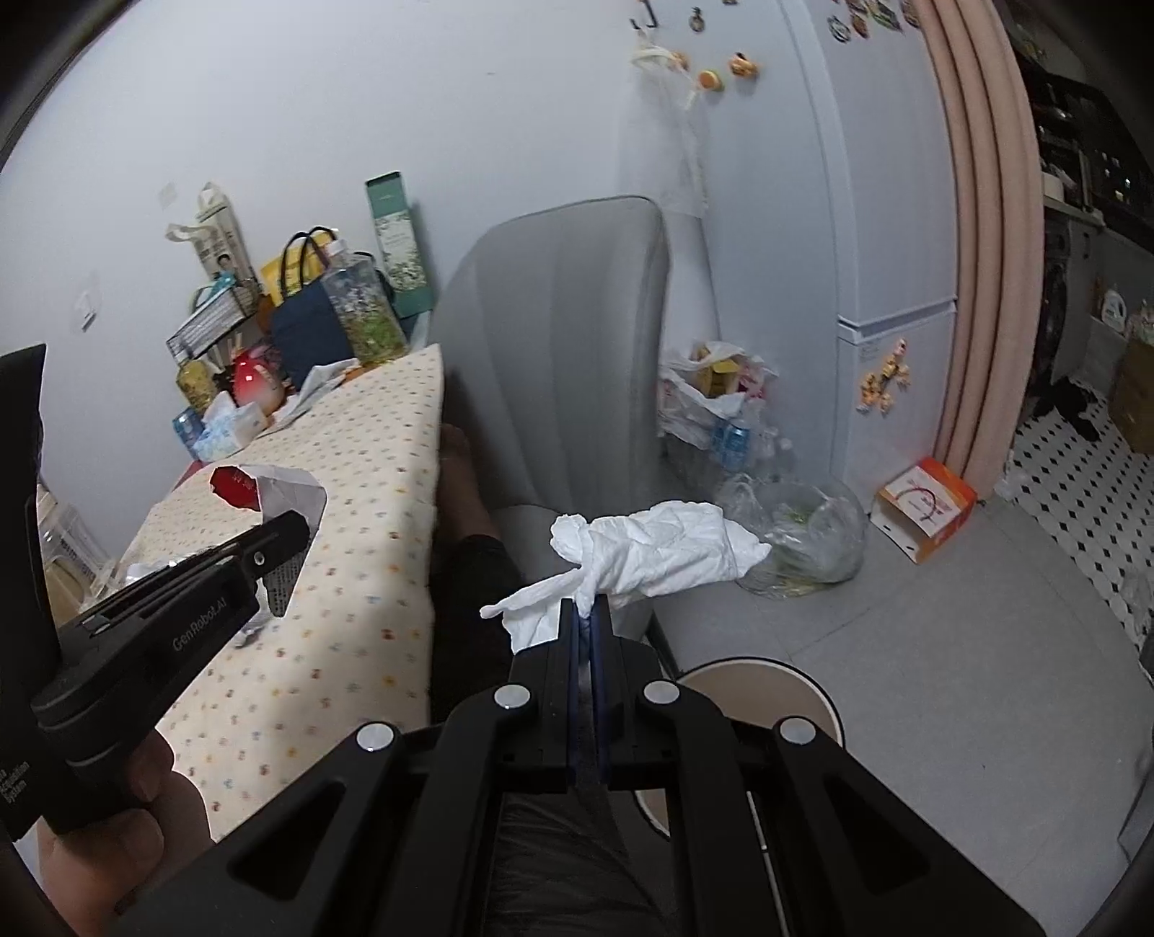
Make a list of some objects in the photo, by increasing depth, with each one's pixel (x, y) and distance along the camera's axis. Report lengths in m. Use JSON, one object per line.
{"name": "clear plastic bottle", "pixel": [353, 286], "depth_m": 0.571}
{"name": "gray chair", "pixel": [547, 331], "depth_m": 0.578}
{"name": "dark blue handbag", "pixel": [306, 330], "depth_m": 0.654}
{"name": "clear plastic bag", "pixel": [816, 534], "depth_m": 0.826}
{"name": "green box", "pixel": [404, 269], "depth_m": 0.866}
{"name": "orange and white box", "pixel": [925, 505], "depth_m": 0.880}
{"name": "clear plastic bottle", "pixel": [737, 444], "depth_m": 0.972}
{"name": "clear plastic bottle", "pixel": [768, 435], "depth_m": 1.040}
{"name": "clear plastic bottle", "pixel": [784, 462], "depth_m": 1.059}

